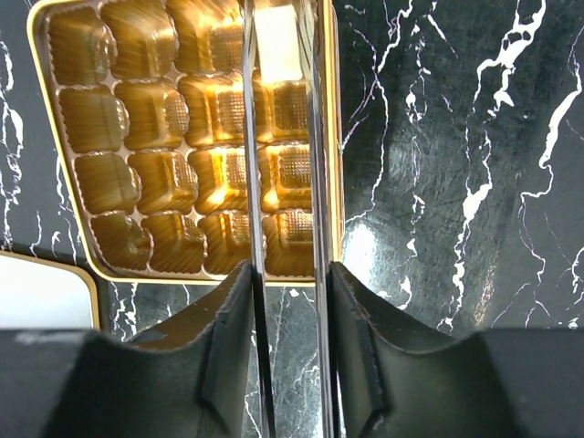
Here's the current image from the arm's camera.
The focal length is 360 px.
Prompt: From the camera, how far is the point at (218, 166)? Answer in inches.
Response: I'd say 10.3 in.

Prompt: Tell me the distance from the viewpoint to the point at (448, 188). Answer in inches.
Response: About 9.9 in from the camera.

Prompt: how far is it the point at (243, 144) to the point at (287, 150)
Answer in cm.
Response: Looks like 3.2 cm.

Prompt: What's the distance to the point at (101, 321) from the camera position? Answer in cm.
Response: Depth: 34.9 cm.

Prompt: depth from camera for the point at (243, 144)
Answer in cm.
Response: It's about 25.6 cm away.

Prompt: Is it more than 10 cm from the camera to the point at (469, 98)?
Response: Yes

